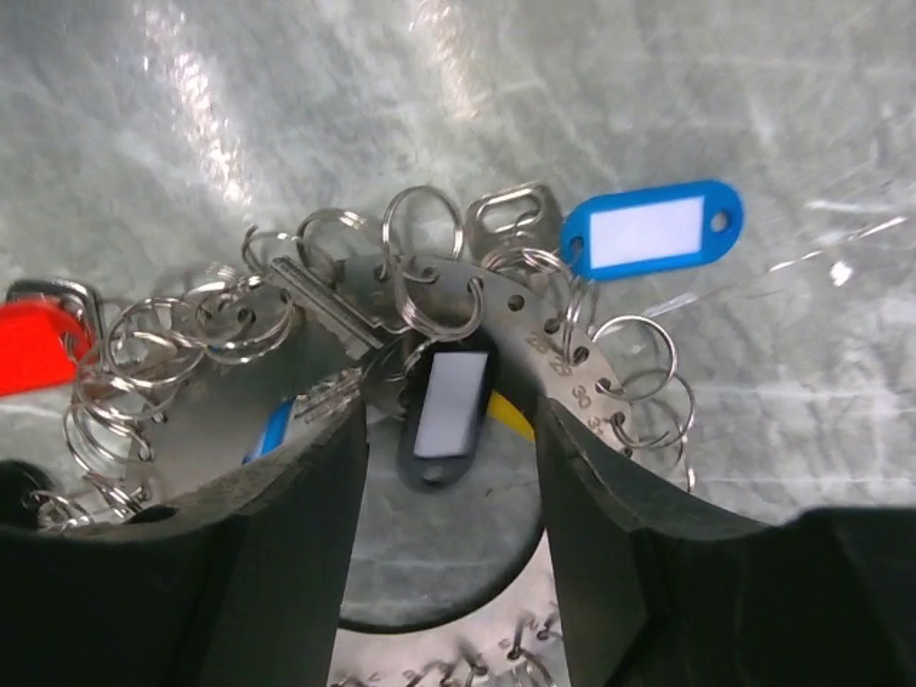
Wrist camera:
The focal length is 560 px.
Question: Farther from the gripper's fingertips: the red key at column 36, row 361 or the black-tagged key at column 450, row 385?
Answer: the red key

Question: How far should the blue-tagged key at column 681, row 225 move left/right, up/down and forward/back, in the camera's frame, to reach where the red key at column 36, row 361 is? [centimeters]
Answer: left: 15.9cm / down: 3.4cm / back: 0.5cm

